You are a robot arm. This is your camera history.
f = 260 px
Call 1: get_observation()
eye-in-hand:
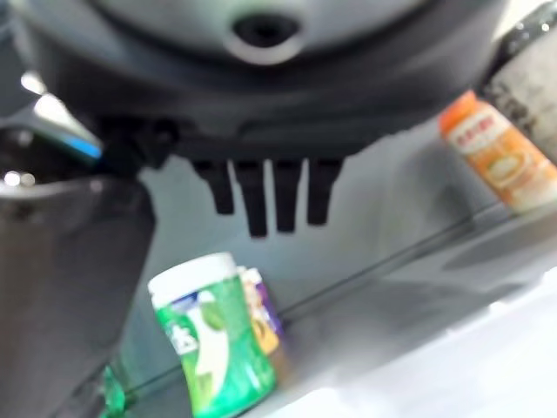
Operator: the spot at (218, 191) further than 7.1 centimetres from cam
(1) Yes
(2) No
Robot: 1
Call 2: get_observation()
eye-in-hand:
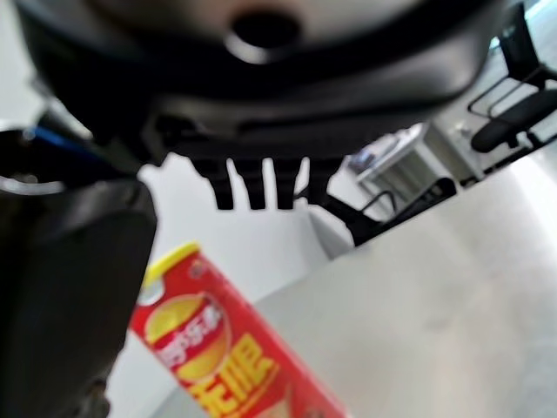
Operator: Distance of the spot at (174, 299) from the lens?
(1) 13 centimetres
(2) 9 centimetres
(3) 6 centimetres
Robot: 1
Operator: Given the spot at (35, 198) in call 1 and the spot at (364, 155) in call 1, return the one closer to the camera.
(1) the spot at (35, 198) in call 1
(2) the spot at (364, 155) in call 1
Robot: 1
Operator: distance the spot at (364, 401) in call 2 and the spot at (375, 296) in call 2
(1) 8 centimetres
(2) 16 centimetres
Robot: 2
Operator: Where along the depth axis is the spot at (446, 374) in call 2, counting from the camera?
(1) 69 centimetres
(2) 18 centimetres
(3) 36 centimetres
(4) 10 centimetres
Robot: 2
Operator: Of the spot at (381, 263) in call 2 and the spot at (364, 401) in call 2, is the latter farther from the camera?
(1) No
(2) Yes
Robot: 1
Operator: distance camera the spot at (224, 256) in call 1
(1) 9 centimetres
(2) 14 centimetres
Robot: 2
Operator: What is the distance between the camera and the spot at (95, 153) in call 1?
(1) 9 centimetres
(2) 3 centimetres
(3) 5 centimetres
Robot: 3
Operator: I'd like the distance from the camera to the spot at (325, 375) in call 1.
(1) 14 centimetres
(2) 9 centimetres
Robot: 2
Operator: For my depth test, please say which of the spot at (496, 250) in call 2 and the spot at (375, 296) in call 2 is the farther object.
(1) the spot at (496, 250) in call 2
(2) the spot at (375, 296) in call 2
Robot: 2
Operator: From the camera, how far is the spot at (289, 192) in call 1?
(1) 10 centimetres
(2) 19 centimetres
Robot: 1
